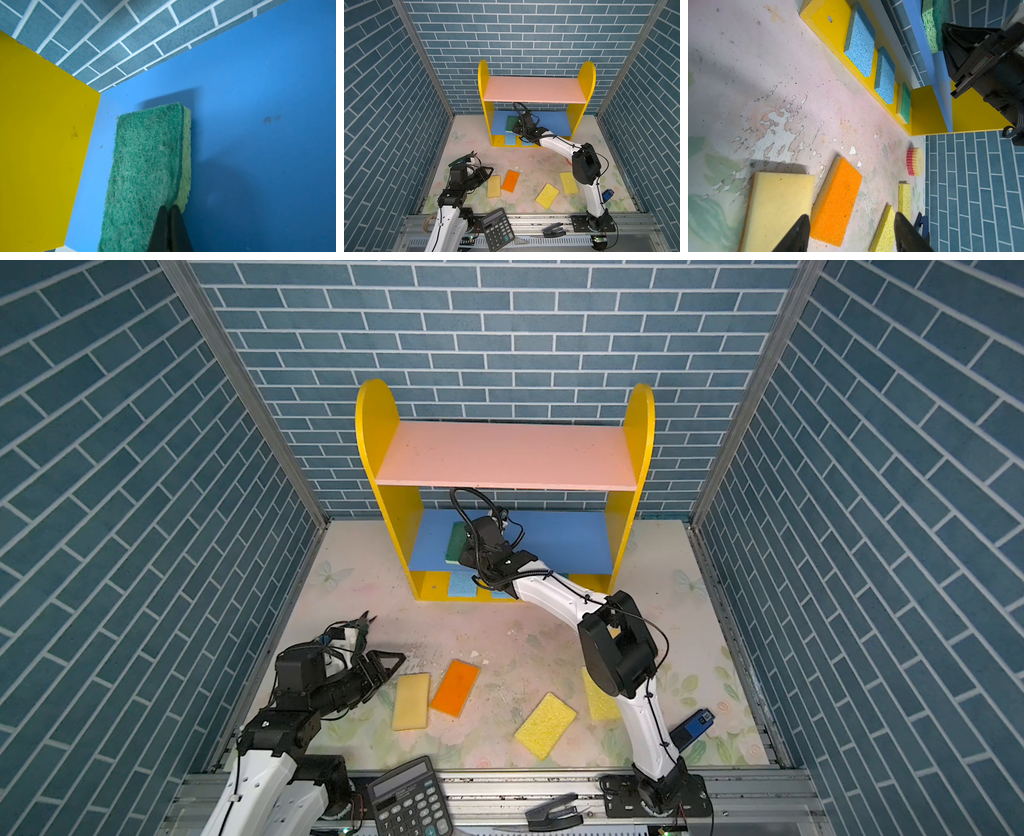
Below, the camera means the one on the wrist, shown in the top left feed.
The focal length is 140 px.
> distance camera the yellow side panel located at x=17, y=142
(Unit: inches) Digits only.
5.7
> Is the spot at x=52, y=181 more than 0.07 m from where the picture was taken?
yes
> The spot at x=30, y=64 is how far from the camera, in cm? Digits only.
16.8
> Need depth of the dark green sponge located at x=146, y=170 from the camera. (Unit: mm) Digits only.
107
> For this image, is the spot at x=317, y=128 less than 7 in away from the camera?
yes
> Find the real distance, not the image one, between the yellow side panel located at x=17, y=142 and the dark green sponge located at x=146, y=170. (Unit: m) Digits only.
0.145
